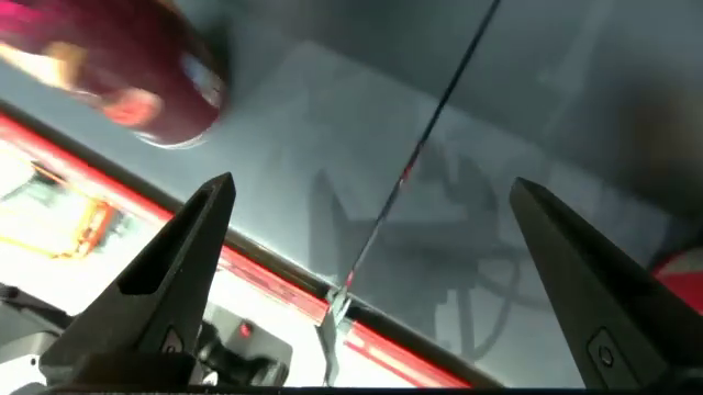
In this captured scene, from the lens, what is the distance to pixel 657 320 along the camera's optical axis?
0.223 feet

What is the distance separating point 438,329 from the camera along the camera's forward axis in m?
0.204

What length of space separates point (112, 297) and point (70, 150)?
0.733 ft

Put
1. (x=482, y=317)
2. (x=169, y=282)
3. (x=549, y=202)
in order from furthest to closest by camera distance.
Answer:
(x=482, y=317)
(x=549, y=202)
(x=169, y=282)

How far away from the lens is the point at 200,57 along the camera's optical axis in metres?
0.204

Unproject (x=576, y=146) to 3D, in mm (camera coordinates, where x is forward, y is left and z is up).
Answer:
(226, -142, 28)

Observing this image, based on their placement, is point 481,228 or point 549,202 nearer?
point 549,202

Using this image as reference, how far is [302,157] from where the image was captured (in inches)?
9.10

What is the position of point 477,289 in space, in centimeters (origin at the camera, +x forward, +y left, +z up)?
(20.8, -7.4, -5.6)

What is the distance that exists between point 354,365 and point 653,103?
25.1 centimetres

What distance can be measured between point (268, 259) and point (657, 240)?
23.2cm

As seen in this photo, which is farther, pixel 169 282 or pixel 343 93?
pixel 343 93

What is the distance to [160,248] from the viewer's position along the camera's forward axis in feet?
0.288

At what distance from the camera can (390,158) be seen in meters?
0.229

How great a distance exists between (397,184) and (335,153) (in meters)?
0.044

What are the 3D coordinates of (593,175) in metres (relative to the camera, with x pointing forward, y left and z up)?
(0.221, -0.150, 0.010)

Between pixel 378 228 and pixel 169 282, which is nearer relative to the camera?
pixel 169 282

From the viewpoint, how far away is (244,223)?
0.733 ft

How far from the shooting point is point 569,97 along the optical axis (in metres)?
0.233

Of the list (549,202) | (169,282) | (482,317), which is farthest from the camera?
(482,317)

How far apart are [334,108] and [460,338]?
160 mm

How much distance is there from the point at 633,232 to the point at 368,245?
157mm

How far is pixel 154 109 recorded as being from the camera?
19.1cm
